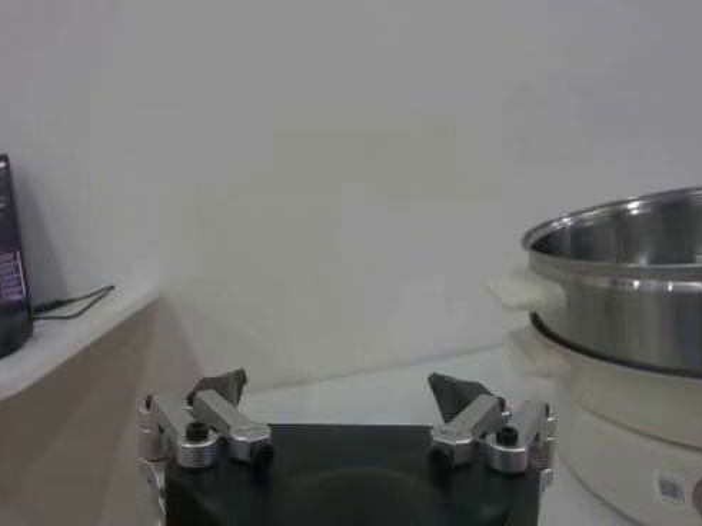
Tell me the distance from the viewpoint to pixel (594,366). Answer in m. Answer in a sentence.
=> Pixel (594,366) lies at roughly 0.360 metres from the camera.
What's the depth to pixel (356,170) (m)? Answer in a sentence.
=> Relative to the camera, pixel (356,170) sits at a depth of 0.706 metres.
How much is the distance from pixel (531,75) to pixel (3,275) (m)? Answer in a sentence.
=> Taking depth into account, pixel (531,75) and pixel (3,275) are 0.842 metres apart.
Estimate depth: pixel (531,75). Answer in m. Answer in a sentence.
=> Seen from the camera, pixel (531,75) lies at a depth of 0.669 metres.
